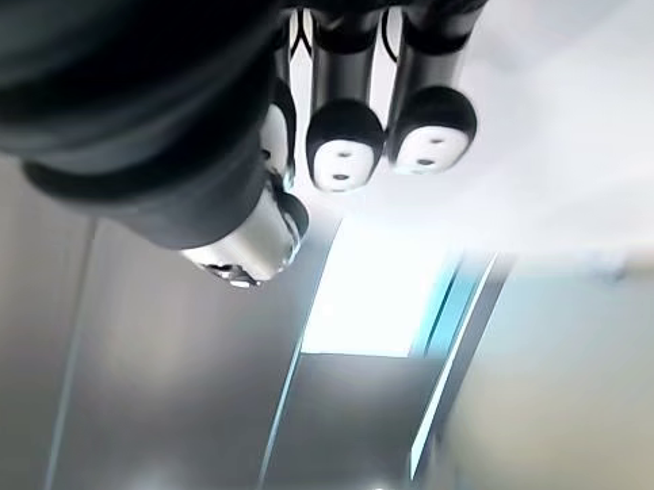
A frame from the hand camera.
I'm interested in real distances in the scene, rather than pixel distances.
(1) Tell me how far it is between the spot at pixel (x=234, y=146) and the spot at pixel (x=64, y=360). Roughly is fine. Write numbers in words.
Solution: One thousand nine hundred twenty-seven millimetres
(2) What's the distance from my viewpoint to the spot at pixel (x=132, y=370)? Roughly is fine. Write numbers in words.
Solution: One thousand seven hundred seventy-six millimetres
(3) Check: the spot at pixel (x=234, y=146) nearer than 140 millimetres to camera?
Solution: Yes
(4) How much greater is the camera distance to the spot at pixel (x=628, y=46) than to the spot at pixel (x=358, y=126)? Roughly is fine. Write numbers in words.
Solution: One hundred twenty-five millimetres
